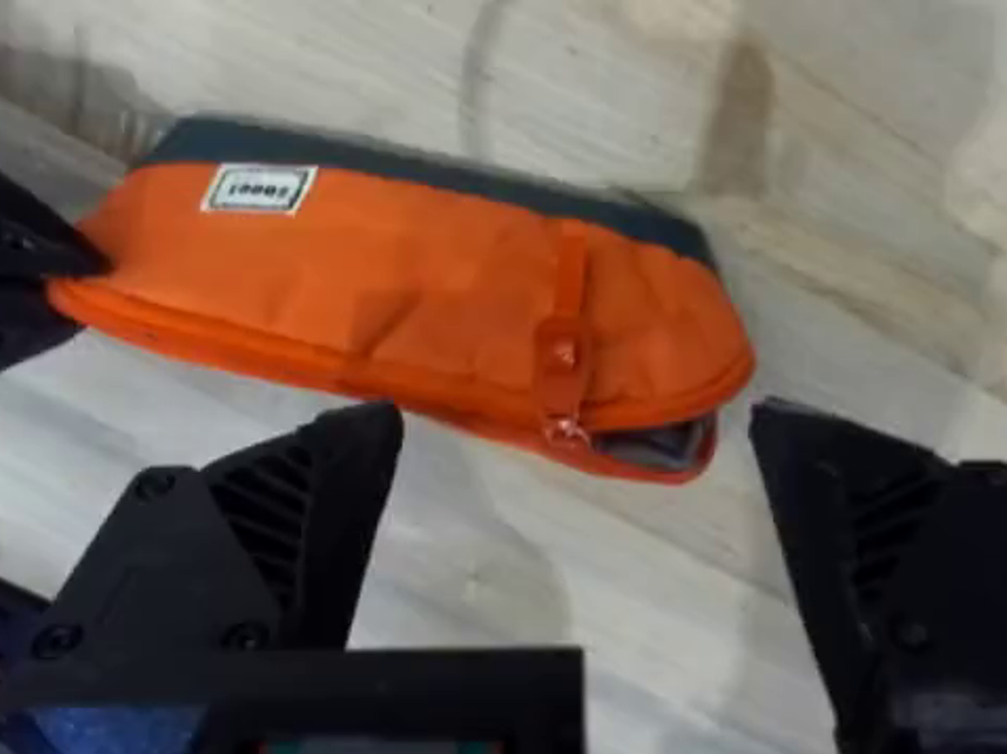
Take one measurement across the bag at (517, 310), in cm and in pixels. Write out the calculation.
Real size ≈ 22.3 cm
Edges: (109, 198), (749, 375)
Size in the image = √((749 - 109)² + (375 - 198)²) = 664 px
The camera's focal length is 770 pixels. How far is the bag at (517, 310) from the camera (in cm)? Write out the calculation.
Distance = focal length × real size / size in the image = 770 × 22.3 / 664 = 25.9 cm
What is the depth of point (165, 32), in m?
0.28
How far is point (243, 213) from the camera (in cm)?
25.3
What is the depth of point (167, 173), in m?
0.27
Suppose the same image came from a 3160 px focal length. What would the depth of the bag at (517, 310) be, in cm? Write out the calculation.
Distance = focal length × real size / size in the image = 3160 × 22.3 / 664 = 106.1 cm
